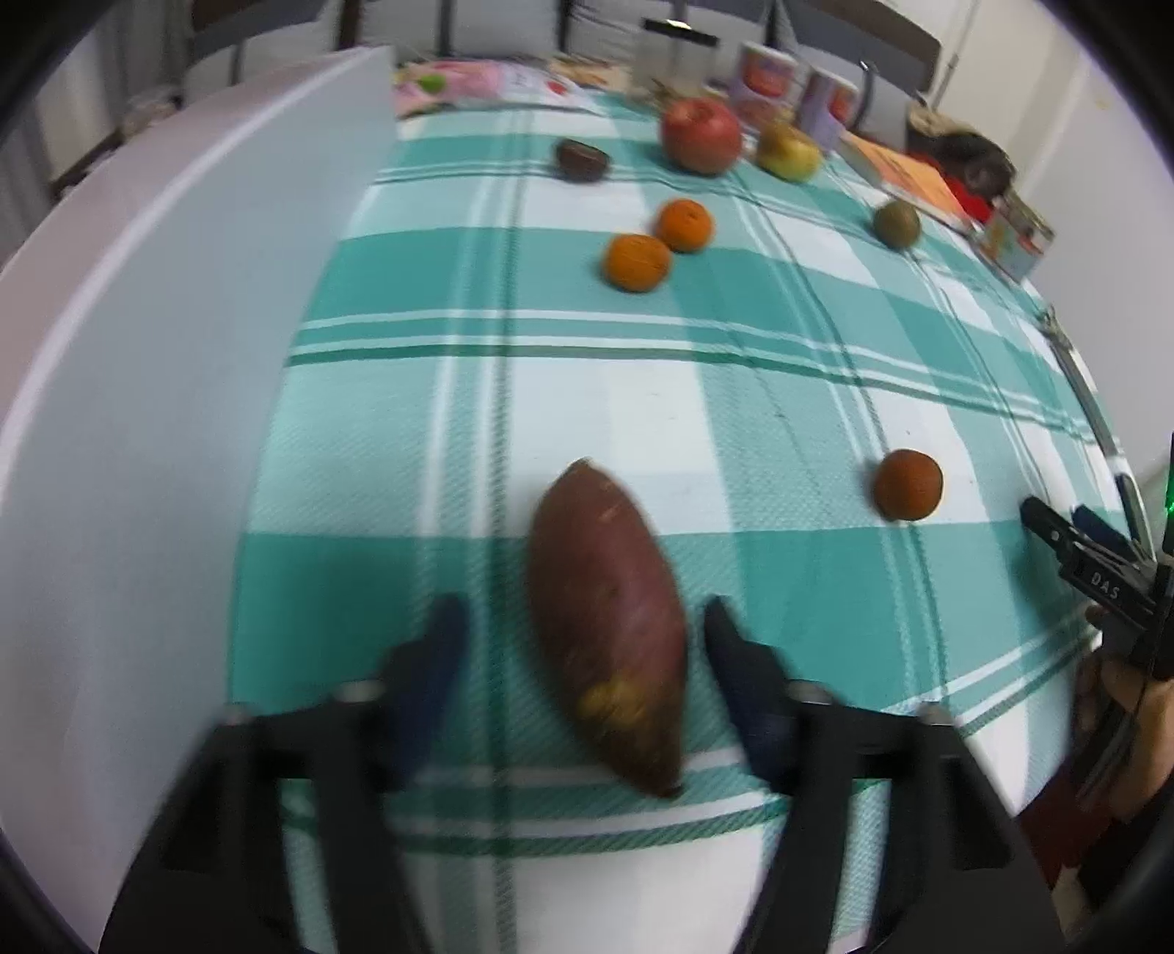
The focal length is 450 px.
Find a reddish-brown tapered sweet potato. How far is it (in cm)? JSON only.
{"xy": [604, 624], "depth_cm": 9.8}
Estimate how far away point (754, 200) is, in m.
0.277
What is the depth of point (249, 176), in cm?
10.5
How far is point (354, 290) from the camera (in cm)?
18.7
